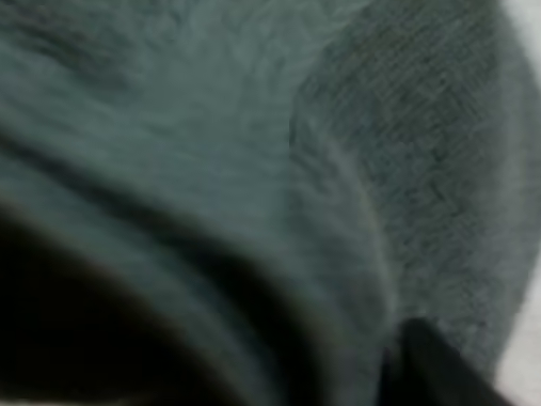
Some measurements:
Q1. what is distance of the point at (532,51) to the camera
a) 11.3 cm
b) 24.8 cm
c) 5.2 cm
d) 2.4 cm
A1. b) 24.8 cm

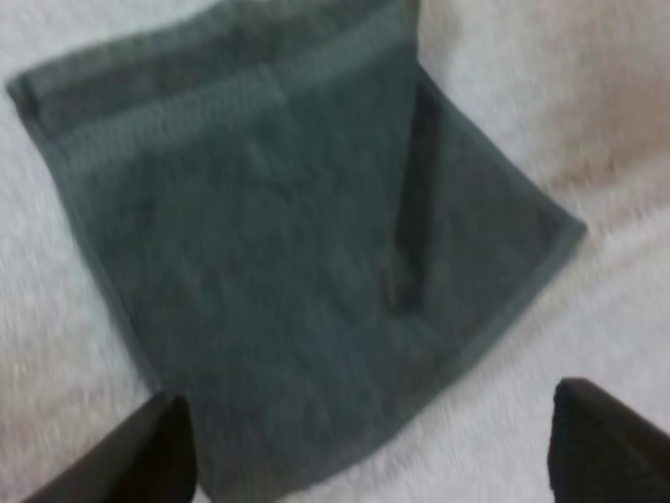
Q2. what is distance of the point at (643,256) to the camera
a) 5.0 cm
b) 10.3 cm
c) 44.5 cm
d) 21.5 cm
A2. c) 44.5 cm

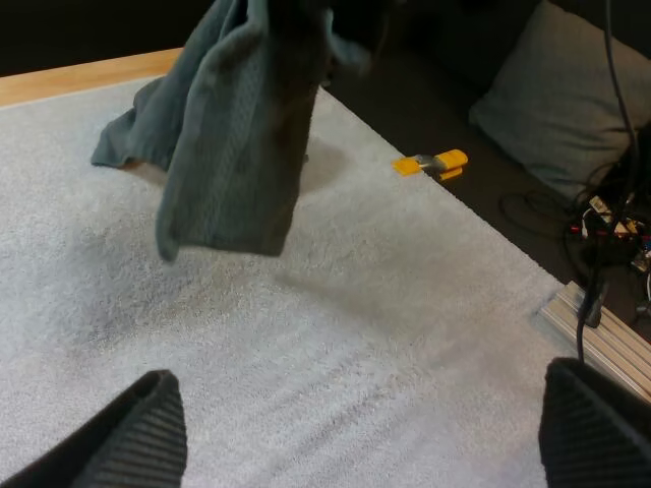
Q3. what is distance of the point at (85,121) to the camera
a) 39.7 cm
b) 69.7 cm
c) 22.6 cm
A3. b) 69.7 cm

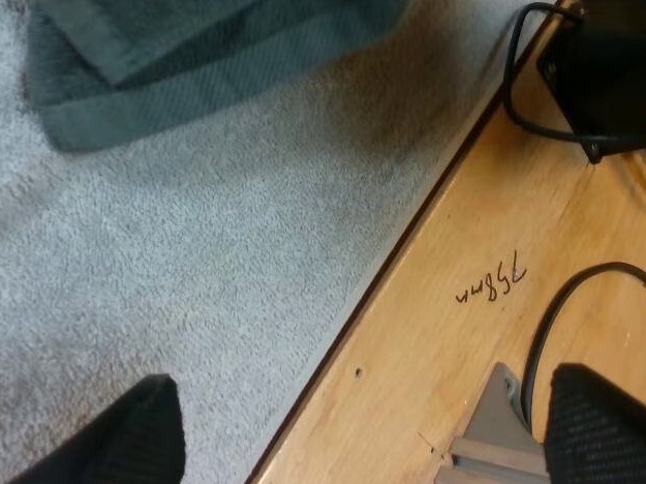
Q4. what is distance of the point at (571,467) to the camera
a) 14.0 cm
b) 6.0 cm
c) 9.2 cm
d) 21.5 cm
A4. c) 9.2 cm

